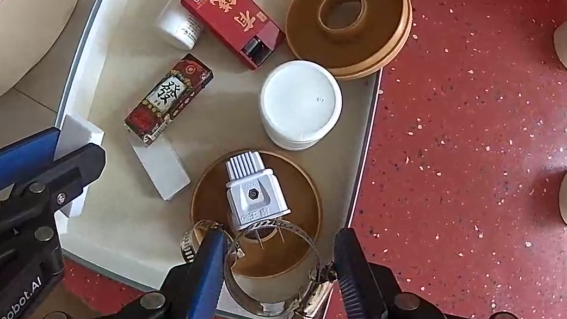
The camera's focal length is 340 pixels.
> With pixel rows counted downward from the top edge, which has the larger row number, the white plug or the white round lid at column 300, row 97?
the white plug
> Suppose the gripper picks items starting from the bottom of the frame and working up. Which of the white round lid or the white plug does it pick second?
the white round lid
